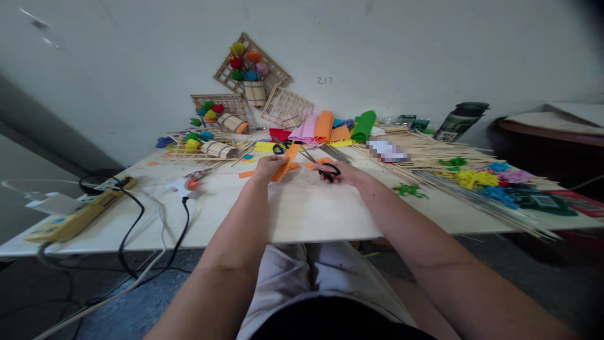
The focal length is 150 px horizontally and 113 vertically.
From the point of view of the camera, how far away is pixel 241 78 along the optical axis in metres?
0.568

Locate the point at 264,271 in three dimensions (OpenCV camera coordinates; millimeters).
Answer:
(-75, 315, 340)

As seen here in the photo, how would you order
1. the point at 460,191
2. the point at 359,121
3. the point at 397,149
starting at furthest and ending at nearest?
the point at 359,121 → the point at 397,149 → the point at 460,191

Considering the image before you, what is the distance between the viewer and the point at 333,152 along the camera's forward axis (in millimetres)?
532

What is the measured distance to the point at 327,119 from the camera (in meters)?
0.650

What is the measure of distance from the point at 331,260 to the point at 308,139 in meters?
0.521

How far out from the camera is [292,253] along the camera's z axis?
39.5cm

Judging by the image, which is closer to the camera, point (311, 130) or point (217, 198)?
point (217, 198)

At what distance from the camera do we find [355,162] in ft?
1.560

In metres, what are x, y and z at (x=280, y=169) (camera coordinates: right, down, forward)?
(-0.041, 0.001, 0.373)

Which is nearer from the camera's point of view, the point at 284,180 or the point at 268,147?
the point at 284,180

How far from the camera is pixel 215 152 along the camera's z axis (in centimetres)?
48.9

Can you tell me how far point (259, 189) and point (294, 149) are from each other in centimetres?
18.1

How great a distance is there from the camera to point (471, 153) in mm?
480

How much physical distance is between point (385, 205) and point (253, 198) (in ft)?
0.807

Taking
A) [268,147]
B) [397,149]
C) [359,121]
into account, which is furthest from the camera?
[359,121]

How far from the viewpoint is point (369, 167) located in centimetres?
45.2

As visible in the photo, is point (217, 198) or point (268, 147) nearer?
point (217, 198)

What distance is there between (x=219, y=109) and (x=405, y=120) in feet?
2.805

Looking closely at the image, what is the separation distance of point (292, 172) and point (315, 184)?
92 mm

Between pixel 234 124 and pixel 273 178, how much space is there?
48.8cm

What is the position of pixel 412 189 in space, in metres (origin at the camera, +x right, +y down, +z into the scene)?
(0.282, 0.068, 0.361)

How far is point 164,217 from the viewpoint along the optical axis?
1.071 feet
